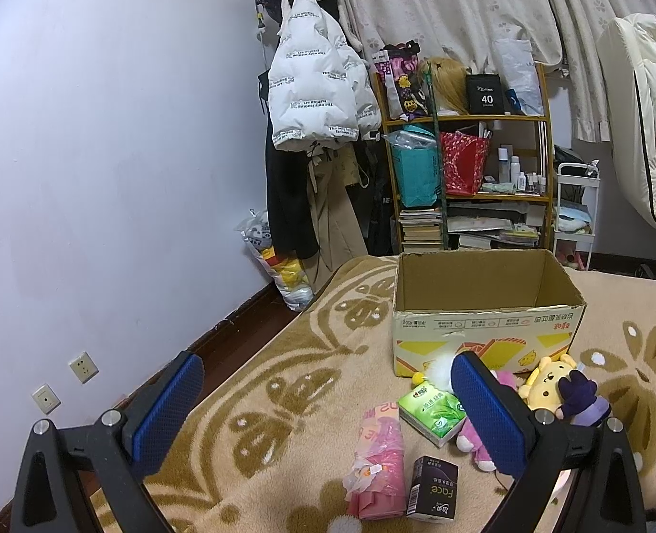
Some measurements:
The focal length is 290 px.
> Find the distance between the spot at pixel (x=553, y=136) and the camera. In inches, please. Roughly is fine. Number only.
39
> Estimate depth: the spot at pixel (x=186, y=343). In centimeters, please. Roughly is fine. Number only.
110
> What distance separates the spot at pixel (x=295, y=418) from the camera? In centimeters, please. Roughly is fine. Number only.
35
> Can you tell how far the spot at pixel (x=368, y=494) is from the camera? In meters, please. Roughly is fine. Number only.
0.21
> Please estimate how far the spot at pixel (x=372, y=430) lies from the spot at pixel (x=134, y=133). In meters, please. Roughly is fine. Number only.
1.14
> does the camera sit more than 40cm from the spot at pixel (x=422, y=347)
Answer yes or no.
no
